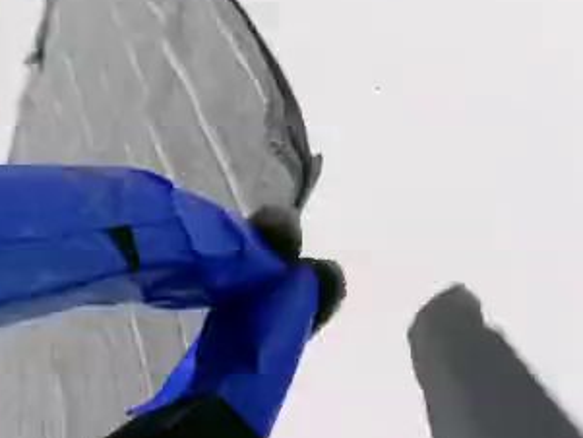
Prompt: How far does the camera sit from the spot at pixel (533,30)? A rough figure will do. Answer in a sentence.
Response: The estimated depth of the spot at pixel (533,30) from the camera is 6 in.

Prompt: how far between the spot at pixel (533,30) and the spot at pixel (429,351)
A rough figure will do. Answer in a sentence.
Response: The spot at pixel (533,30) and the spot at pixel (429,351) are 2 in apart.

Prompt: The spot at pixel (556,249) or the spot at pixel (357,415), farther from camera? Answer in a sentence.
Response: In this photo, of the spot at pixel (556,249) and the spot at pixel (357,415), the more distant one is the spot at pixel (357,415).

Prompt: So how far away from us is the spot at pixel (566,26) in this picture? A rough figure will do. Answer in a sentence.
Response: The distance between the lens and the spot at pixel (566,26) is 5 in.

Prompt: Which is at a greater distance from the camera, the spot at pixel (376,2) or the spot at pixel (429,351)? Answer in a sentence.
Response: Comparing the spot at pixel (376,2) with the spot at pixel (429,351), the object at greater depth is the spot at pixel (376,2).

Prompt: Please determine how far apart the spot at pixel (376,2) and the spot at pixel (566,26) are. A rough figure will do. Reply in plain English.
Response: Straight-line distance, the spot at pixel (376,2) to the spot at pixel (566,26): 2 in.

